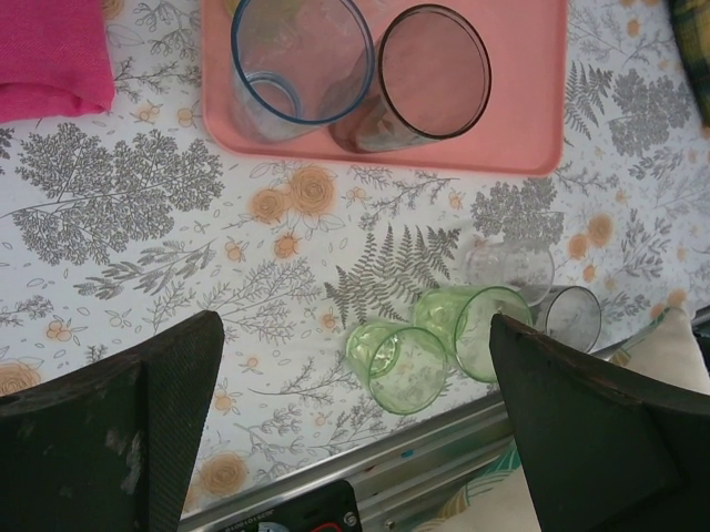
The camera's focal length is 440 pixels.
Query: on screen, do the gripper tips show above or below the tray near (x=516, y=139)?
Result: below
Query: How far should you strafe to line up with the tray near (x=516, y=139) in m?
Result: right by 0.174m
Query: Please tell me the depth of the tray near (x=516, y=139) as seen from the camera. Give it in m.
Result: approximately 0.470m
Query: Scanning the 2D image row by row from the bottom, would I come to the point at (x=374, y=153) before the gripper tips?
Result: no
